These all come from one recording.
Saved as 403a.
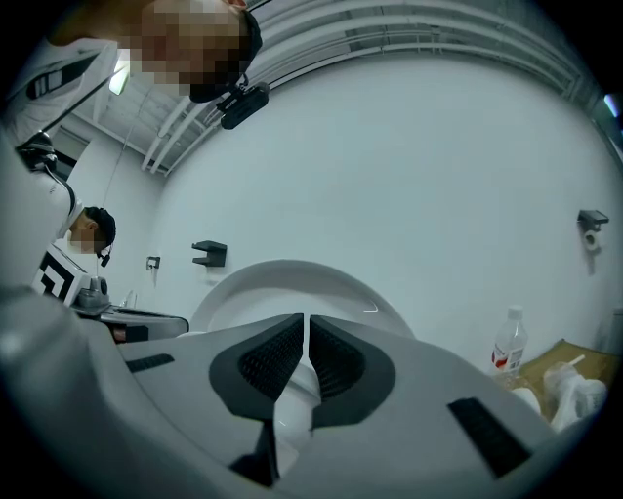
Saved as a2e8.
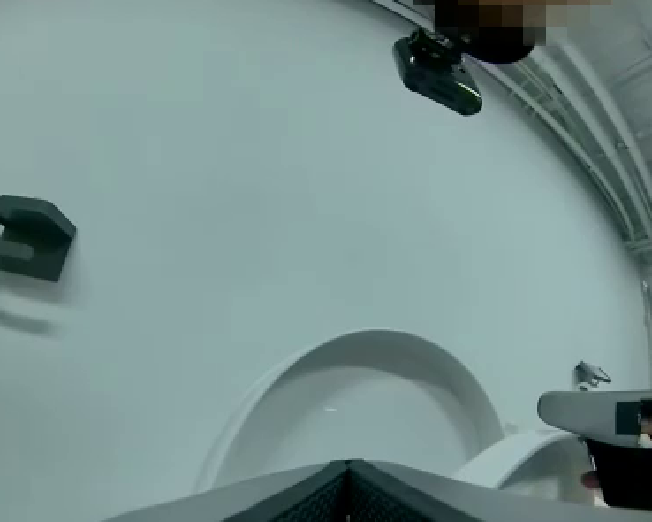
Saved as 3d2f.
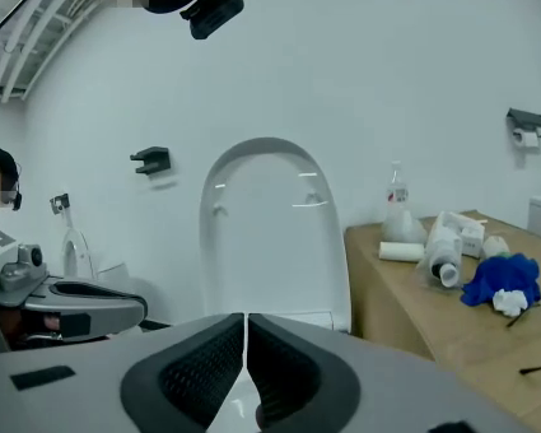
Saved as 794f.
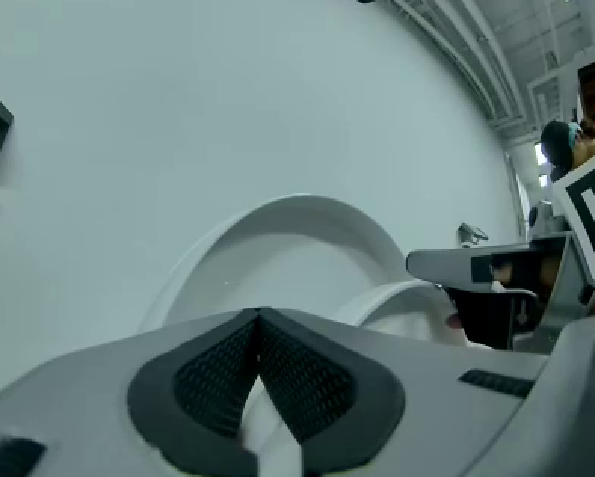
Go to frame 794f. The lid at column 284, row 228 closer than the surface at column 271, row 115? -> Yep.
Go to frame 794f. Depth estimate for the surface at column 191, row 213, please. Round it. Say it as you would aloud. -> Thirty-one centimetres.
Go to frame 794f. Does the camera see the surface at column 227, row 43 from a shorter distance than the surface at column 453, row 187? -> Yep.
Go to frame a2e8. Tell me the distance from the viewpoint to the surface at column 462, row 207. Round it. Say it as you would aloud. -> Seventy-five centimetres.
